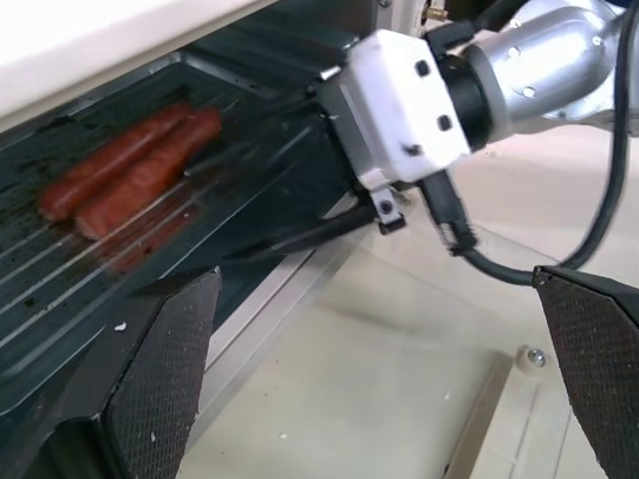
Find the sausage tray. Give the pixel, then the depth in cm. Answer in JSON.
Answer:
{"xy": [87, 260], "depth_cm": 21.2}

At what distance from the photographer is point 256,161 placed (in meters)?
0.250

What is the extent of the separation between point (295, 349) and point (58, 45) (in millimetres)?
196

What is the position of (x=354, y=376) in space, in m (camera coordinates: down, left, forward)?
(0.074, -0.019, 0.248)

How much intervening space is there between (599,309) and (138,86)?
298mm

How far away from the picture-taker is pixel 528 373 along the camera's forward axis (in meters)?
0.250

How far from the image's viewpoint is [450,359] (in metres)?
0.256

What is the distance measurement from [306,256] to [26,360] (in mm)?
132

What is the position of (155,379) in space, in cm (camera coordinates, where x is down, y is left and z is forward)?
(2.1, 2.5, 7.2)

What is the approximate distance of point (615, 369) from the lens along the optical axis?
73 mm

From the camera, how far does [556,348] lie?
9.3 centimetres

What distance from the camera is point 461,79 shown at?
0.635ft

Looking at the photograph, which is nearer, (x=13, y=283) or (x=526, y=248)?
(x=13, y=283)

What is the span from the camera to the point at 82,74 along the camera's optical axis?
9.8 cm

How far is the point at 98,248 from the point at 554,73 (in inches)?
8.45

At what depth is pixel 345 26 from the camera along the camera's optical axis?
0.800ft

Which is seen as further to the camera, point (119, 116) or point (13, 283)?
point (119, 116)

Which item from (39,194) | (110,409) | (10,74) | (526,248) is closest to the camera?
(110,409)
